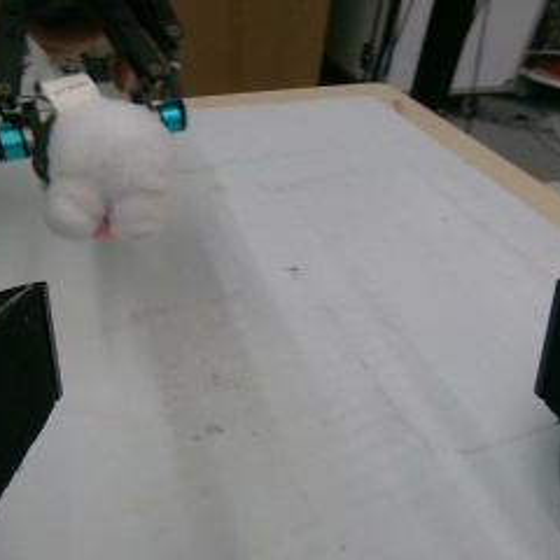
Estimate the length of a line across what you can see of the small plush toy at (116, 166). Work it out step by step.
True size: about 4.4 cm
Opposite edges: (50, 166), (173, 166)
Apparent size = 173 - 50 = 123 px
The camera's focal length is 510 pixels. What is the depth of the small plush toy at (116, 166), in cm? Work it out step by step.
Depth = focal length * true size / apparent size = 510 * 4.4 / 123 = 18.2 cm
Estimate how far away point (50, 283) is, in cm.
34.9
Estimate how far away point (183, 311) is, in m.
0.334
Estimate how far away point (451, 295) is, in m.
0.359
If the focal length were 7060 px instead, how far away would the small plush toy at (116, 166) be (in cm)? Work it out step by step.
Depth = focal length * true size / apparent size = 7060 * 4.4 / 123 = 252.6 cm
